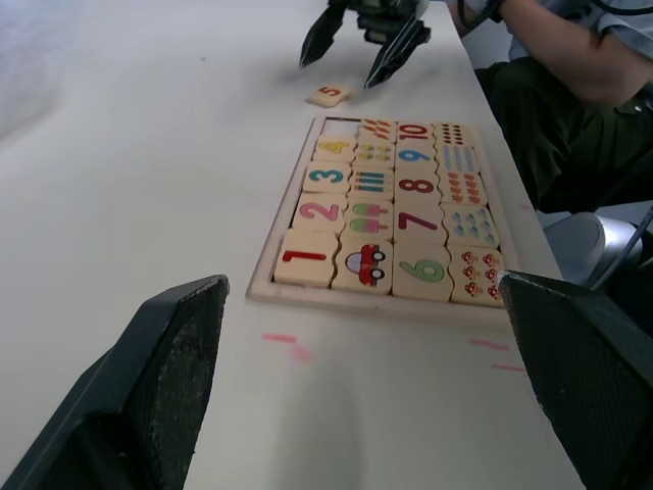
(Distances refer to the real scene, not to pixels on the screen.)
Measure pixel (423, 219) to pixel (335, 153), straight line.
about 3.4 inches
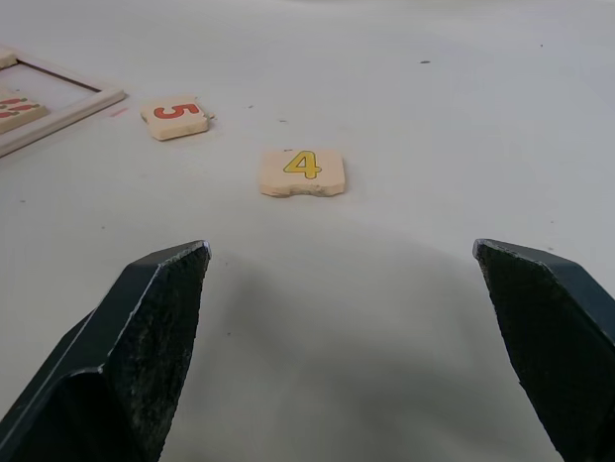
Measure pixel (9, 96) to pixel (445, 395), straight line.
about 9.4 inches
